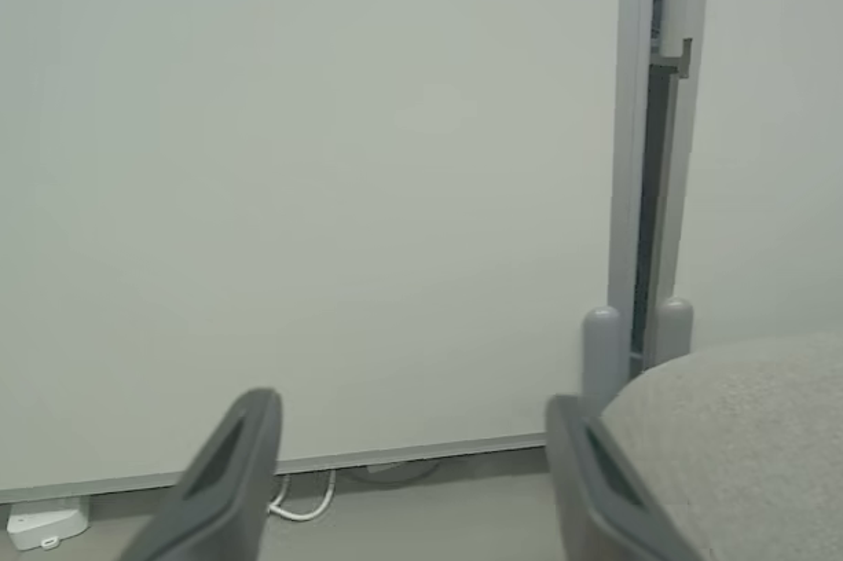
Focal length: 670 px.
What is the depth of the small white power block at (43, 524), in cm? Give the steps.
True size: about 10.0 cm
Endpoints: (7, 529), (88, 518)
Apparent size = sqrt((88 - 7)^2 + (529 - 518)^2) = 82 px
Distance from the camera = focal length * true size / apparent size = 670 * 10.0 / 82 = 81.7 cm
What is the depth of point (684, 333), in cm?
74.3
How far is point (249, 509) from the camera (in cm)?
9.0
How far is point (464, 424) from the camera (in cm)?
80.6
